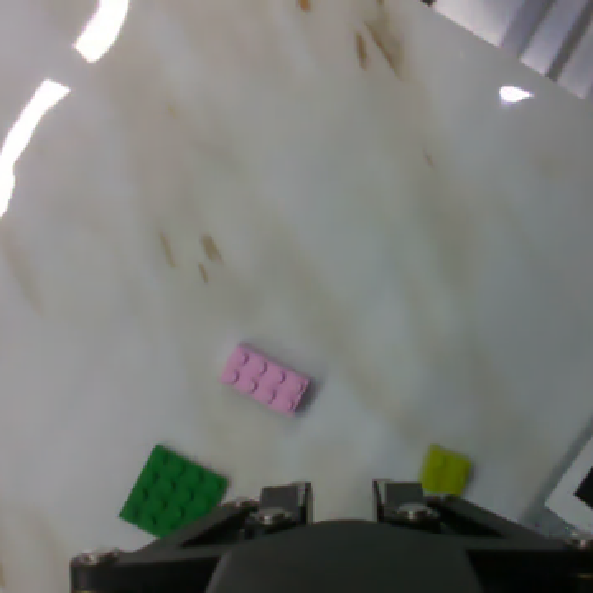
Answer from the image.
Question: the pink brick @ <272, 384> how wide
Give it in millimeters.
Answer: About 15 mm.

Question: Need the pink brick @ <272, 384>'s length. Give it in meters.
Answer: About 0.032 m.

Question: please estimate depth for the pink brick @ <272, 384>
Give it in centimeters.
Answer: About 29.0 cm.

